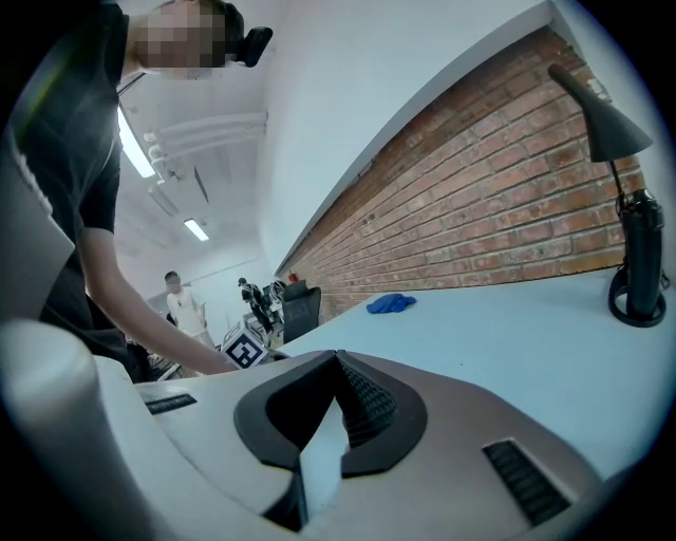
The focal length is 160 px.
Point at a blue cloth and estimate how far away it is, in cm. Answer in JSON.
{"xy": [393, 301], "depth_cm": 61.3}
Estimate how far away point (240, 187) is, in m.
2.577
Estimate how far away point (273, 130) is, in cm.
124.1
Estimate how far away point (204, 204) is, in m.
2.453
